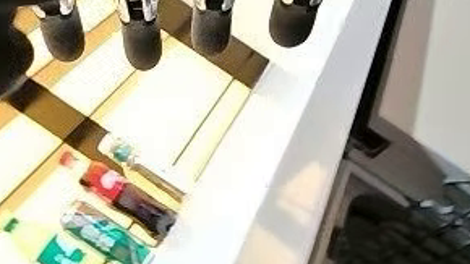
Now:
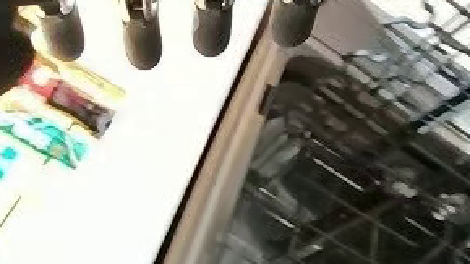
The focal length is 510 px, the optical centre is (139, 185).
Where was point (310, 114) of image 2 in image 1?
[377, 252]
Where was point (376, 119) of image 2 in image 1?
[444, 263]
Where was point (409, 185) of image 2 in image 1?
out of view
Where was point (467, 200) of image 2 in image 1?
out of view
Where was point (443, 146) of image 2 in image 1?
out of view
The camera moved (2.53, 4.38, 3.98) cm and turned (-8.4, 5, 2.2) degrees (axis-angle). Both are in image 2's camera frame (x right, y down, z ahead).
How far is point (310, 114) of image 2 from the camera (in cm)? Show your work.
Same point in image 1: (377, 252)
Lens distortion: small
With the camera's turn undone = (377, 252) rotated by (8.4, -5, -2.2) degrees = (324, 168)
Parallax in y = 168 - 114 = 54 px
Pixels from centre = 168 - 185 = -17 px
Depth = (focal length * move down - pixels from centre * move ahead) / parallax = (510 * 4.38 - (-17) * 3.98) / 54 = (2233.8 - (-67.66)) / 54 = 2301.46 / 54 = 42.6 cm
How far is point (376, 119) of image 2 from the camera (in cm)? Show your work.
Same point in image 1: (444, 263)
Lens distortion: small
With the camera's turn undone = (444, 263) rotated by (8.4, -5, -2.2) degrees = (385, 176)
Parallax in y = 176 - 119 = 57 px
Pixels from centre = 176 - 185 = -9 px
Depth = (focal length * move down - pixels from centre * move ahead) / parallax = (510 * 4.38 - (-9) * 3.98) / 57 = (2233.8 - (-35.82)) / 57 = 2269.62 / 57 = 39.8 cm
